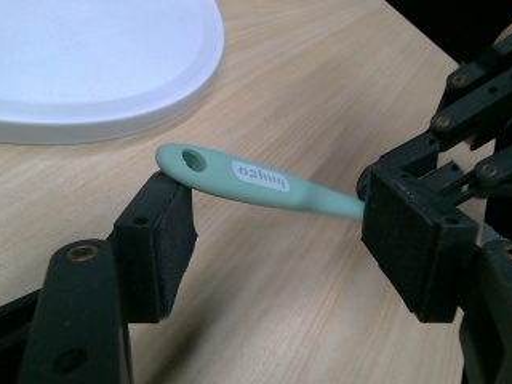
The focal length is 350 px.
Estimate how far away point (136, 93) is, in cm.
16.1
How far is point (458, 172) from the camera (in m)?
0.14
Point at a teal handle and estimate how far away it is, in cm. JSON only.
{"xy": [223, 175], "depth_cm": 8.9}
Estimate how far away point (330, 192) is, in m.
0.13
